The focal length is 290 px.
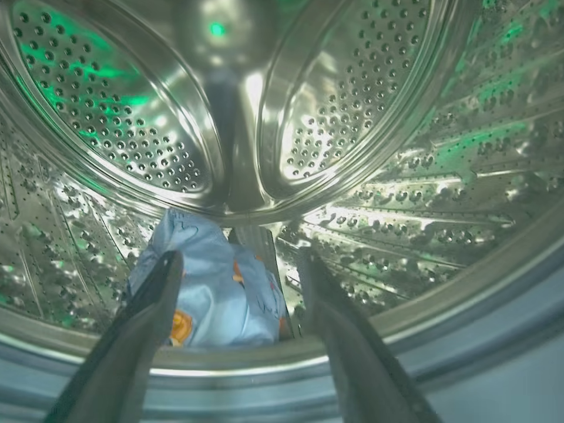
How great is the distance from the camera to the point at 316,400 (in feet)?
0.545

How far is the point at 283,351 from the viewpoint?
18.8 centimetres

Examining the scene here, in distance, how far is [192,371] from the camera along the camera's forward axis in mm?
171

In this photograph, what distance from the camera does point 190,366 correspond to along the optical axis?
17.2 centimetres

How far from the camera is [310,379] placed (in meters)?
0.175

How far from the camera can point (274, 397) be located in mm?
168

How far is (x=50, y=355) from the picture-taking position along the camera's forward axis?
134 millimetres

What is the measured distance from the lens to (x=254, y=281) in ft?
0.788

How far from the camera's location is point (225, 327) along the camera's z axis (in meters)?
0.201
